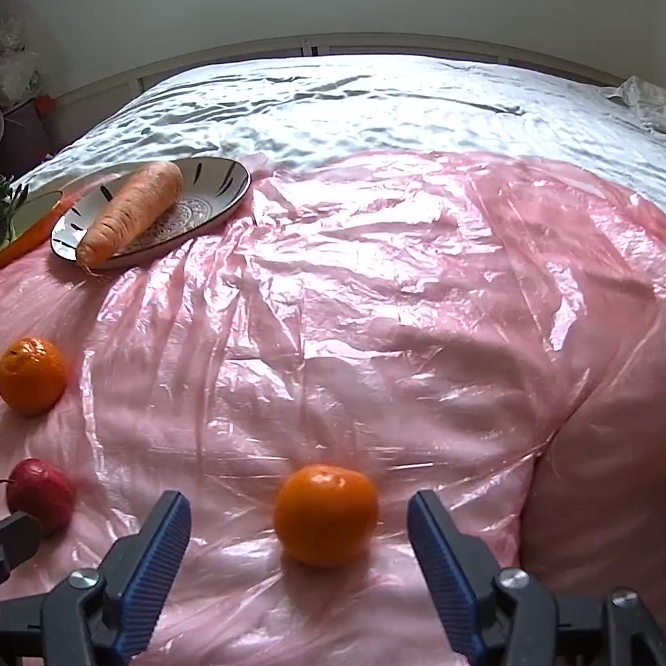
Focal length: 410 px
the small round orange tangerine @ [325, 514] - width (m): 0.037
